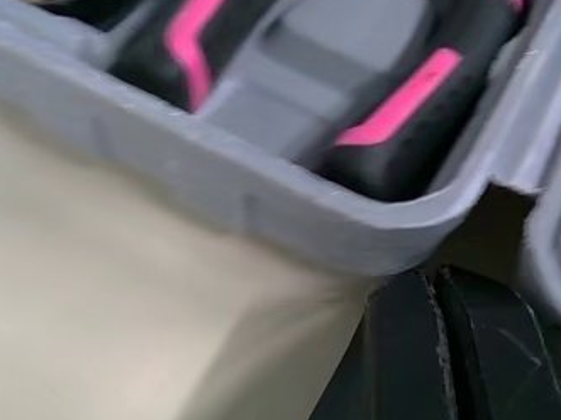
[request] Give me the direct distance from point (399, 224) to the tool case @ (83, 104). In centimetres, please.
[reply] Approximately 4.6 centimetres.
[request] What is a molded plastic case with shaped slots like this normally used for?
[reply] It is normally used for storing and carrying items so that each stays in its own place.
[request] What's the distance to point (36, 82) from the camera position? In centimetres, please.
[reply] Around 9.8 centimetres.
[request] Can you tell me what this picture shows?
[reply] A gray plastic case holding black and pink handled items sits on a pale surface, with a dark gripper at the lower right.
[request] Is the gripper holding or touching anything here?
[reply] The dark gripper is right by the edge of the gray case, but it isn't clear whether it is touching it, and nothing can be seen held in it.
[request] I want to know how far point (216, 83) is from the camera. In centimetres, please.
[reply] 10.6 centimetres.
